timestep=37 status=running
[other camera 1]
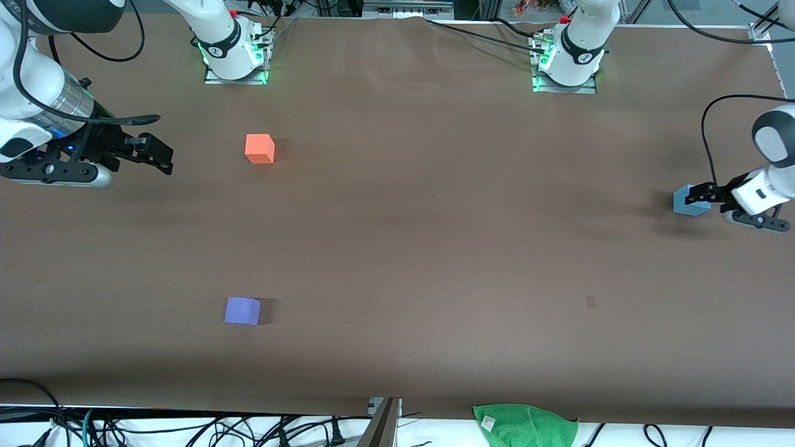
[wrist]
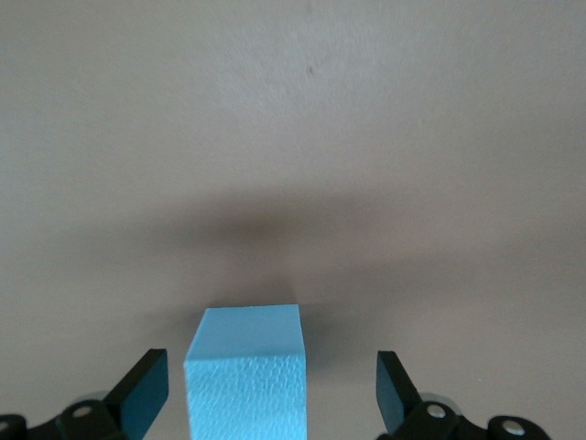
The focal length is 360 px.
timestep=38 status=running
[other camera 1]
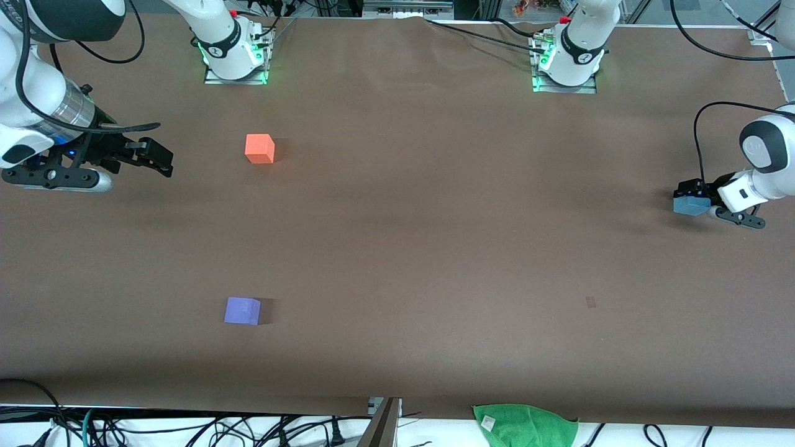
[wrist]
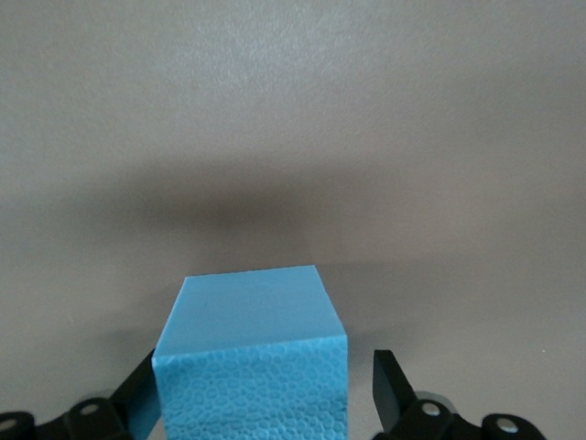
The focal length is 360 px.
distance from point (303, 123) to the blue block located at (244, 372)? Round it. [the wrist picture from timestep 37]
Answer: 13 cm
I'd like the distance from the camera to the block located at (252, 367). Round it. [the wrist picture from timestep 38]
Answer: 11 cm
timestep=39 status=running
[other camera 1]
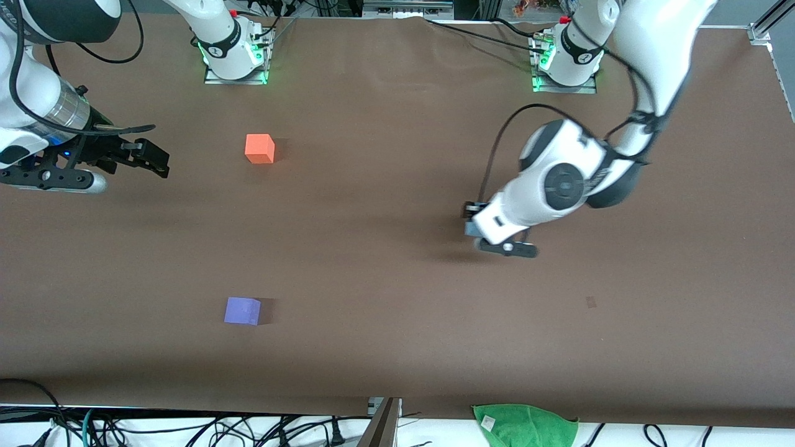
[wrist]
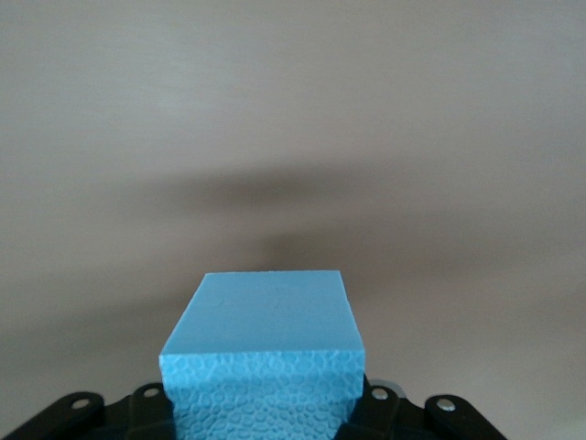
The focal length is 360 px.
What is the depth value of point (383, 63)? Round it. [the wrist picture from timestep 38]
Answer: 14 cm
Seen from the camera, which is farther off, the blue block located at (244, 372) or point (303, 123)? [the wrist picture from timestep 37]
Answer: Point (303, 123)
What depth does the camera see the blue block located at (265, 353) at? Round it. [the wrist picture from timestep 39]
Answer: 10 cm
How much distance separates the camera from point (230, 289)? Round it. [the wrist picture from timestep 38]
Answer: 15 cm
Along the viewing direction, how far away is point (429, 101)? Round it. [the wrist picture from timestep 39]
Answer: 28 cm
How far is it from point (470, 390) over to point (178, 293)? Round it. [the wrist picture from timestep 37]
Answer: 21 cm
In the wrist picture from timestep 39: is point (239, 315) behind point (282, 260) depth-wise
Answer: No
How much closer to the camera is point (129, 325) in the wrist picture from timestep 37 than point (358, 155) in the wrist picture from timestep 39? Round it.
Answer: 6 cm
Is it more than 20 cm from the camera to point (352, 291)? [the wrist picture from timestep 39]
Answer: Yes
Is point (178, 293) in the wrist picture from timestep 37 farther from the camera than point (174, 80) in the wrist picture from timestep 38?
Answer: Yes
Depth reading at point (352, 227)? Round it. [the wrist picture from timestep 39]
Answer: 30 cm
